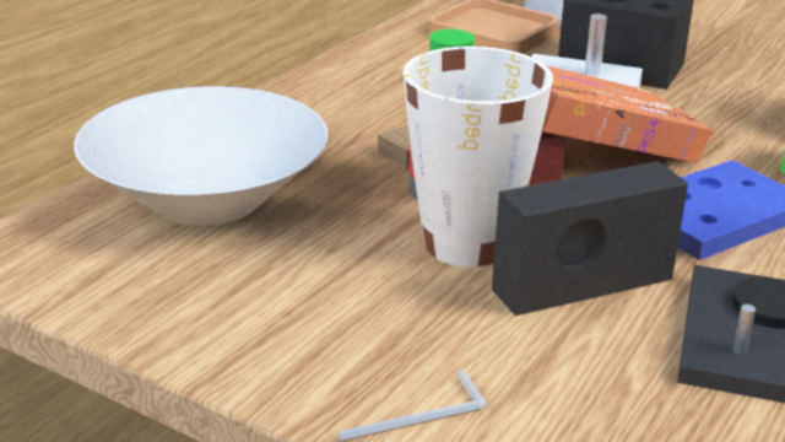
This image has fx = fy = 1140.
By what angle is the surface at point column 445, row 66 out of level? 85°.
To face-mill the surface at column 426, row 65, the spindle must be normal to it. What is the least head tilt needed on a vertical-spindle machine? 84°.
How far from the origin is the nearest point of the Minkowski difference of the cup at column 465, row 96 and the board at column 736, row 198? 0.09 m.
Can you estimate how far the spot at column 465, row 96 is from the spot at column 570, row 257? 0.13 m.
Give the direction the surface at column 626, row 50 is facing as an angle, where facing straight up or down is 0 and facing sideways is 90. 90°.
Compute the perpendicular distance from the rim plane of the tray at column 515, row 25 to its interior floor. 0.01 m.
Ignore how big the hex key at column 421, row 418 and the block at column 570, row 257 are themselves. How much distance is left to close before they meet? 0.07 m.
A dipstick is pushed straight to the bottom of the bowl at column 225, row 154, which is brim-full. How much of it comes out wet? 0.04 m.
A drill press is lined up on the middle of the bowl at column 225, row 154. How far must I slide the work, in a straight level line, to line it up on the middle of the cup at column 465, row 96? 0.19 m.
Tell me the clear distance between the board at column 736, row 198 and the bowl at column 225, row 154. 0.20 m.
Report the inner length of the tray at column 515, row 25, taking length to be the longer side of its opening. 0.09 m.
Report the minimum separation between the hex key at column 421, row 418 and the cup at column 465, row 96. 0.11 m.
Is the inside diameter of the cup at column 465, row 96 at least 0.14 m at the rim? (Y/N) N.
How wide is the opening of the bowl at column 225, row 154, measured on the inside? 0.16 m.
